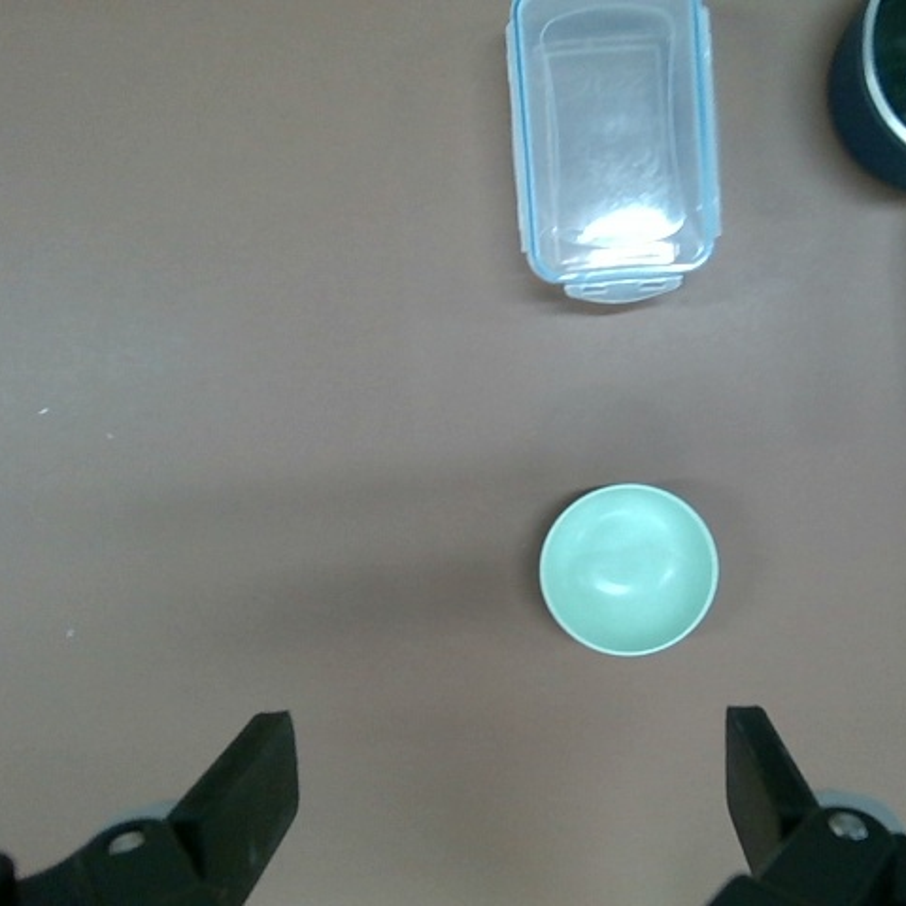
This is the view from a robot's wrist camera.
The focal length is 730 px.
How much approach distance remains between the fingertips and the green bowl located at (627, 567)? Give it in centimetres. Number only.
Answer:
43.3
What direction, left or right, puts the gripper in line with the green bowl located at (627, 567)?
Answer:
right
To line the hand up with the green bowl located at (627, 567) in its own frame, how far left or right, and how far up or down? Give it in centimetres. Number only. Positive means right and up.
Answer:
[7.1, -8.3]
